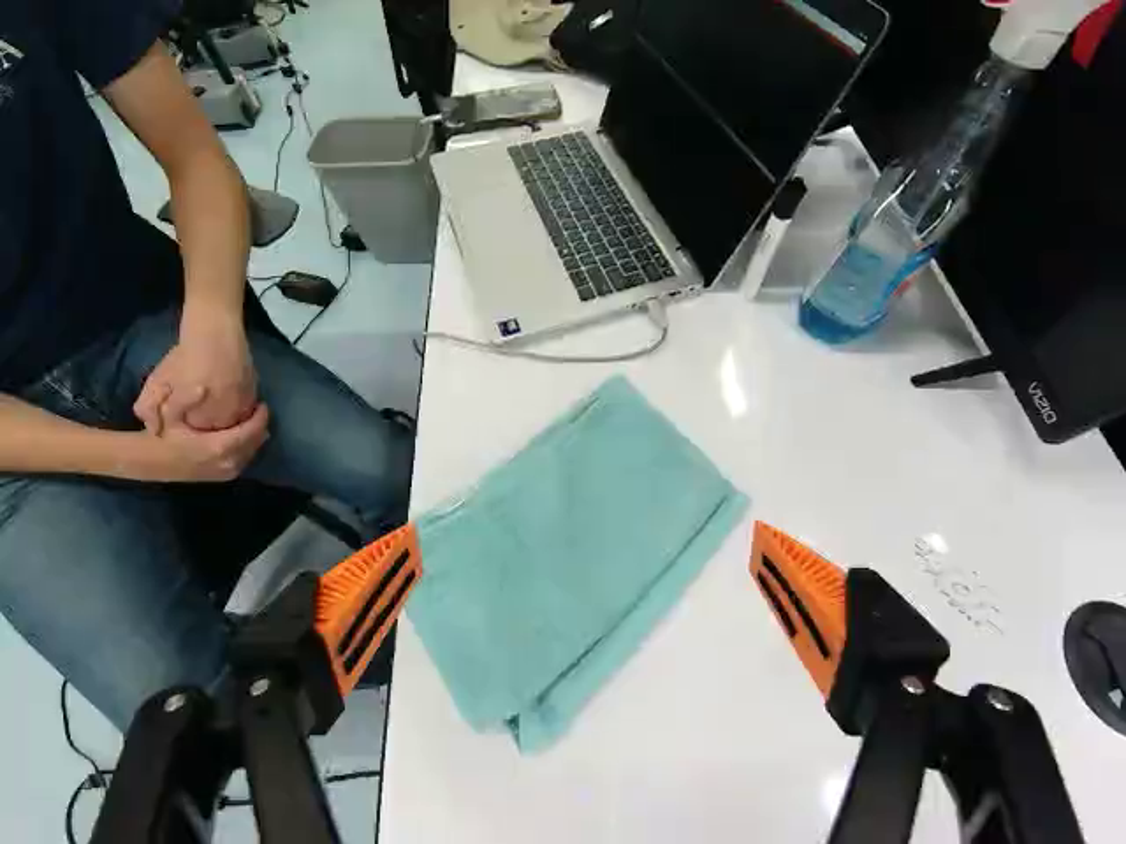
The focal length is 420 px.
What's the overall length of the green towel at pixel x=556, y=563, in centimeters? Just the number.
23.5

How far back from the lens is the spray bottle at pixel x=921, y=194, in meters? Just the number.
0.290

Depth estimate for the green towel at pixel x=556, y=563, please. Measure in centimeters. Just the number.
29.0

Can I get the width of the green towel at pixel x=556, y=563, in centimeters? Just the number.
16.0

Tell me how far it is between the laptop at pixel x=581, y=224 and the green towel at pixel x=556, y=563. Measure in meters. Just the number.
0.363

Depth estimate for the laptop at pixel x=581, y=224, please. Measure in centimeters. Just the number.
46.0

